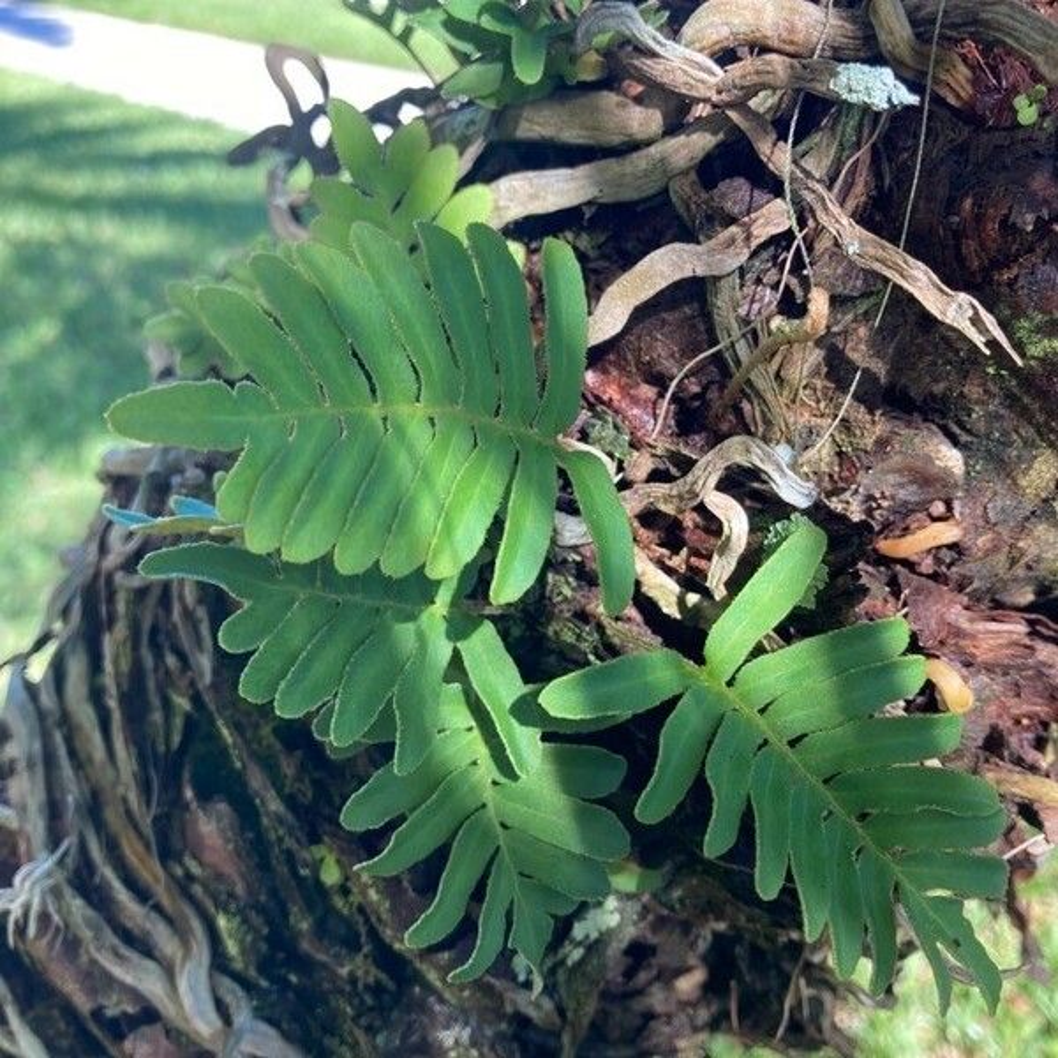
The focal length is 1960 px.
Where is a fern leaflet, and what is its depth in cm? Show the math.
Location: (399, 411)
Opposite edges: (120, 401), (600, 461)
Size in pixels = √((600 − 120)² + (461 − 401)²) = 484 px
Actual size ≈ 8.0 cm
Depth = focal length × actual size / size in pixels = 1960 × 8.0 / 484 = 32.4 cm
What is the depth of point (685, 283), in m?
0.371
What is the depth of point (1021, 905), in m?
0.392
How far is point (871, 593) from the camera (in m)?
0.350
